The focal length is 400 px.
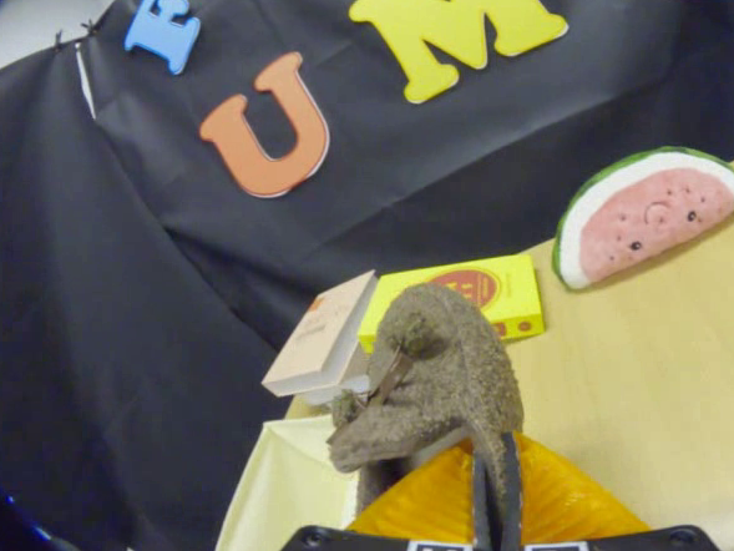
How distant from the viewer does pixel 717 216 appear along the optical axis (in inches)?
15.03

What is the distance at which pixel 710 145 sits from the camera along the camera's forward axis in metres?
0.550

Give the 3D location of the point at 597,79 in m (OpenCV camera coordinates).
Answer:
(0.399, -0.433, 0.577)

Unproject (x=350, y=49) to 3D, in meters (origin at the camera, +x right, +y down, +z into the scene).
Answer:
(-0.078, -0.519, 0.707)

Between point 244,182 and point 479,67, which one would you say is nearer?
point 479,67

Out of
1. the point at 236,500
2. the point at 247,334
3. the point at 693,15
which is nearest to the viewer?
the point at 236,500

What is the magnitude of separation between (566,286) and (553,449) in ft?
1.052

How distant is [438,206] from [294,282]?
1.518 ft

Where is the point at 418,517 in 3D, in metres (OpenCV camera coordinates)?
(0.006, 0.073, 0.088)

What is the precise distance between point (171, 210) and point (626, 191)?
3.765 ft

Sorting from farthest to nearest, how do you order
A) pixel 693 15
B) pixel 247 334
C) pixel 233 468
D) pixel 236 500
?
pixel 247 334 > pixel 233 468 > pixel 693 15 > pixel 236 500

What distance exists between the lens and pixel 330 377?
581 mm

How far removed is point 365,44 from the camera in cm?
69.2

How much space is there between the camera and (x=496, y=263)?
0.616 m

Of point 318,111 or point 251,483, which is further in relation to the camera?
point 318,111

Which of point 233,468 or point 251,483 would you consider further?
point 233,468

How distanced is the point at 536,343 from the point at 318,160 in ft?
2.105

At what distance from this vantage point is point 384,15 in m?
0.645

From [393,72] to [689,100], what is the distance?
23.89 inches

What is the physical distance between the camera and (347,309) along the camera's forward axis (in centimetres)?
69.7

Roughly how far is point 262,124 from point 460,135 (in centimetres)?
46.7

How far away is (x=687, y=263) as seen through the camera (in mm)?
413

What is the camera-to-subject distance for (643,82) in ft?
1.784
